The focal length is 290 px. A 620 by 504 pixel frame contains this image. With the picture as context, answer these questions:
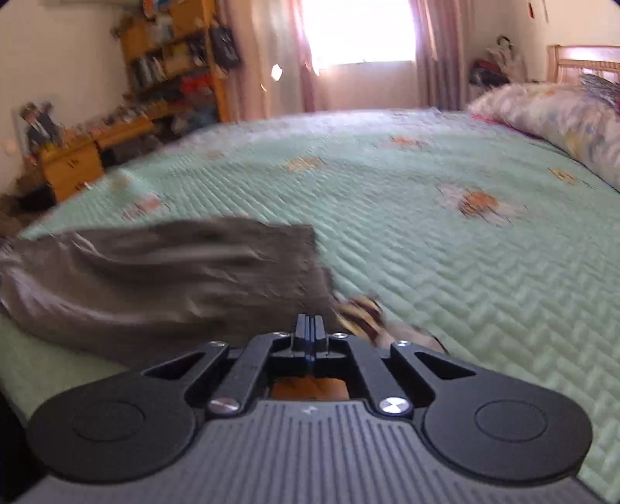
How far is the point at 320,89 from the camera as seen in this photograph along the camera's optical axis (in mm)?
2243

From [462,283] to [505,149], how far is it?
0.617 meters

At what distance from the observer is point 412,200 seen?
0.376 meters

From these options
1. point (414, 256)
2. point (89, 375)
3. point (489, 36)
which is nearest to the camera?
point (89, 375)

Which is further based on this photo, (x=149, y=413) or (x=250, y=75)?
(x=250, y=75)

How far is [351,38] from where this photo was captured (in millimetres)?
1987

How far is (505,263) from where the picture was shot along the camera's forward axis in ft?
0.761

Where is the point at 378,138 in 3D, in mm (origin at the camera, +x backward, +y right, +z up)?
(-769, 196, 327)

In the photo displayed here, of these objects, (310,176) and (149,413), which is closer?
(149,413)

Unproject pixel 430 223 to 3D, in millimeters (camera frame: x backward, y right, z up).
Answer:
(-317, 140, 34)

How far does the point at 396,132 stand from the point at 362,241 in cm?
68.9

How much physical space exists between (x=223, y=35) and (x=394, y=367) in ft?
8.893

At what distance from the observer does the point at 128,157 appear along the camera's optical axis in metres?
1.993

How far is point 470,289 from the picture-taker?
0.211 meters

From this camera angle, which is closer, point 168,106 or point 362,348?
point 362,348

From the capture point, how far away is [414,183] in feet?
1.409

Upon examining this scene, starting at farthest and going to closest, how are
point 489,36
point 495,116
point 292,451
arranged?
point 489,36, point 495,116, point 292,451

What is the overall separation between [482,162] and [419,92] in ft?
6.541

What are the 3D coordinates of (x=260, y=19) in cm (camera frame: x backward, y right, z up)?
(-187.4, -42.8, 201.9)

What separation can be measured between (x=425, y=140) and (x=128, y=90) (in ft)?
9.189

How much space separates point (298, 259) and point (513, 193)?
38.6 cm

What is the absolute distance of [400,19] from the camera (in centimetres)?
180.9

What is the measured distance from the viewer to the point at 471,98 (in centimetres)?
182.3
